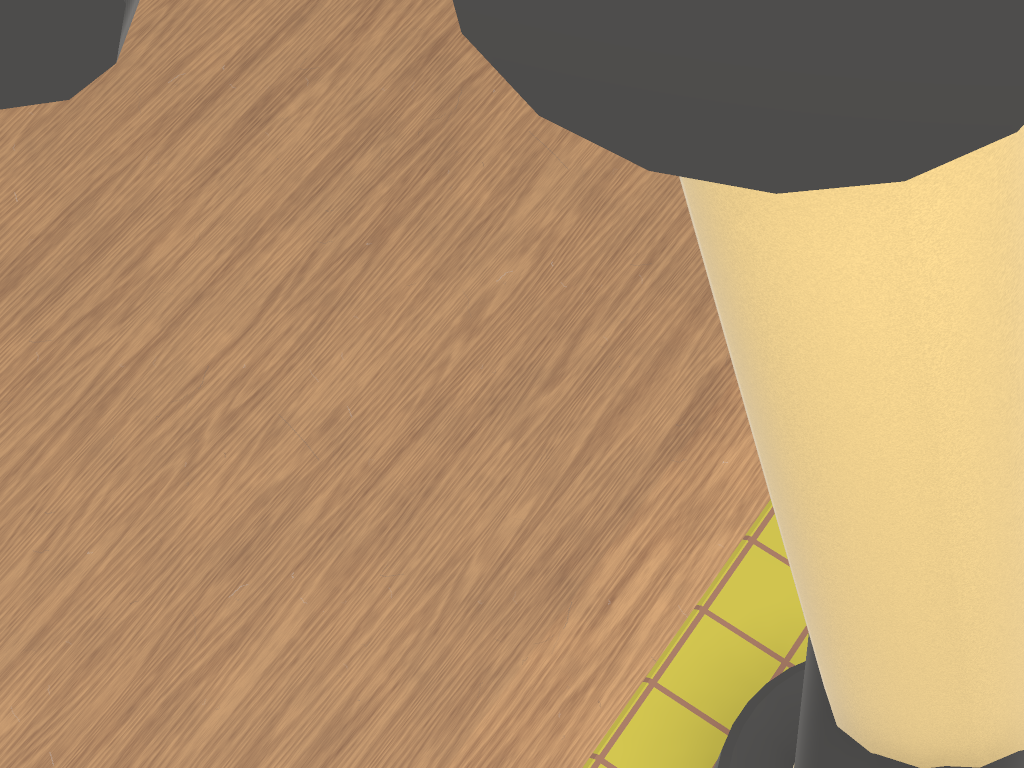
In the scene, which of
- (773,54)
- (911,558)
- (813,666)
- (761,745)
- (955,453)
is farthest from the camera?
(761,745)

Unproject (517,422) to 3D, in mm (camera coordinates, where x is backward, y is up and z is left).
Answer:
(-1621, -33, -5)

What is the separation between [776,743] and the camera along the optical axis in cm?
71.9

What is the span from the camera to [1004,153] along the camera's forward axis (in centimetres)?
34.7

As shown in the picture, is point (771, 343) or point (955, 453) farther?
point (955, 453)

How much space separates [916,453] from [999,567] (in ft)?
0.233

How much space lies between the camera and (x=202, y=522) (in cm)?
156.0

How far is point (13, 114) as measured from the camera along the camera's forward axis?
1761mm

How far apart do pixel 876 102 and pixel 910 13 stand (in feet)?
0.068

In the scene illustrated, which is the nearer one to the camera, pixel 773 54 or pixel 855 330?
pixel 773 54

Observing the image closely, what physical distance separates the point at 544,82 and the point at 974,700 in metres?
0.290

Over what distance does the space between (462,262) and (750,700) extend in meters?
1.007

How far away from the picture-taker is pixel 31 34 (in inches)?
16.75

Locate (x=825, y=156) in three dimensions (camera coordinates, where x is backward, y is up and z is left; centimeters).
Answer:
(-30.7, 3.7, -5.1)

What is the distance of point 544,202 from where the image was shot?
5.706ft

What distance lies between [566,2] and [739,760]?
1.575ft

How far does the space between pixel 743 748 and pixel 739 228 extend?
397mm

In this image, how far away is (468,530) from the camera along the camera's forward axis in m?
1.567

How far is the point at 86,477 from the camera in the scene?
1.576 meters

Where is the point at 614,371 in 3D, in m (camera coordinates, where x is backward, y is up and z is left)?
(-1.652, 0.011, -0.090)

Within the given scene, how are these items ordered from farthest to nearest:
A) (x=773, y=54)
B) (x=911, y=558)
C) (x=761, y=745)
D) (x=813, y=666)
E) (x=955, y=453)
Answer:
1. (x=761, y=745)
2. (x=813, y=666)
3. (x=911, y=558)
4. (x=955, y=453)
5. (x=773, y=54)

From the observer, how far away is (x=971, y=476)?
42.9 centimetres
